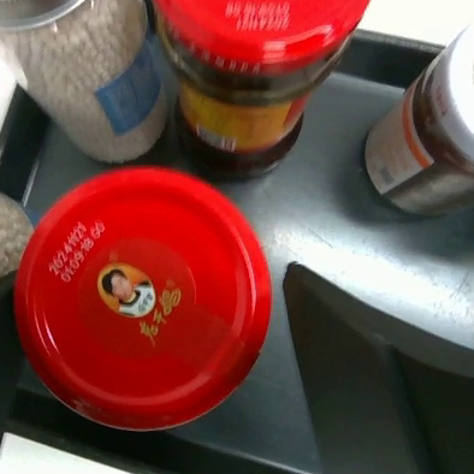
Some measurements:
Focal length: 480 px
Prompt: What's the z-distance of the red-capped jar located at [143, 285] from the camera in centimetres? Roughly is fine.
Response: about 12 centimetres

Prompt: What's the z-distance of the dark tray located at [445, 273] from the camera in centimetres? Roughly is fine.
Response: about 24 centimetres

Prompt: How wide do my fingers need to spread to hold the red-capped jar located at [143, 285] in centimetres? Roughly is fine.
Response: about 6 centimetres

